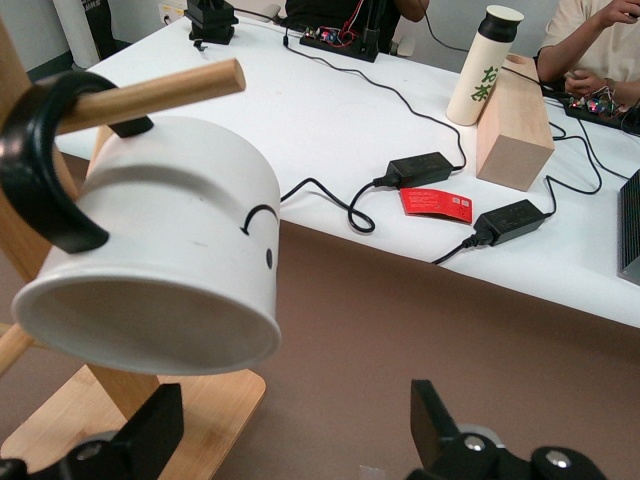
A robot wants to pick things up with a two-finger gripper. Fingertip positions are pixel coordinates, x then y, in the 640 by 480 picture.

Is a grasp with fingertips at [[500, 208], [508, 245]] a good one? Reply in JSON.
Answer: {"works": true}

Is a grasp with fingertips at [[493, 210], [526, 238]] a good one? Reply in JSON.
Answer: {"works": true}

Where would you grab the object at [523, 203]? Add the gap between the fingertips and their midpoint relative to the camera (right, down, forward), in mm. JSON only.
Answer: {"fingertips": [[492, 204], [530, 243]], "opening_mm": 89, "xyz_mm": [297, -33, 609]}

